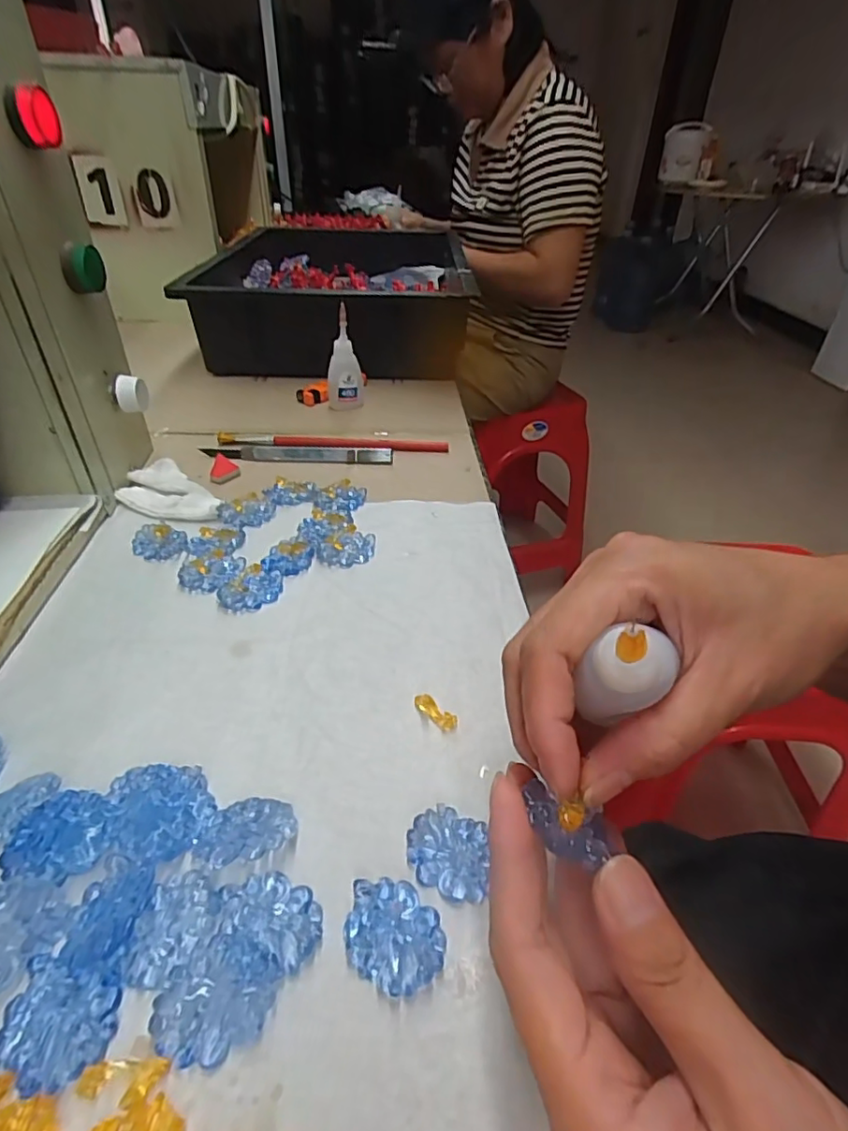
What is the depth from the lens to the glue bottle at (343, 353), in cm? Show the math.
Opposite edges: (343, 302), (342, 410)
Physical size across the line of sight: about 10.4 cm
Apparent size = sqrt((343 - 342)^2 + (410 - 302)^2) = 108 px
Focal length: about 560 px
Distance from the camera = focal length * physical size / apparent size = 560 * 10.4 / 108 = 53.9 cm
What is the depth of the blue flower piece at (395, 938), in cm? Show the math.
Opposite edges: (394, 880), (394, 999)
Physical size across the line of sight: about 4.1 cm
Apparent size = 999 - 880 = 119 px
Distance from the camera = focal length * physical size / apparent size = 560 * 4.1 / 119 = 19.3 cm
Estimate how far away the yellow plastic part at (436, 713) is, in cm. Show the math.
Opposite edges: (414, 697), (455, 729)
Physical size across the line of sight: about 2.4 cm
Apparent size = sqrt((455 - 414)^2 + (729 - 697)^2) = 52 px
Distance from the camera = focal length * physical size / apparent size = 560 * 2.4 / 52 = 25.8 cm
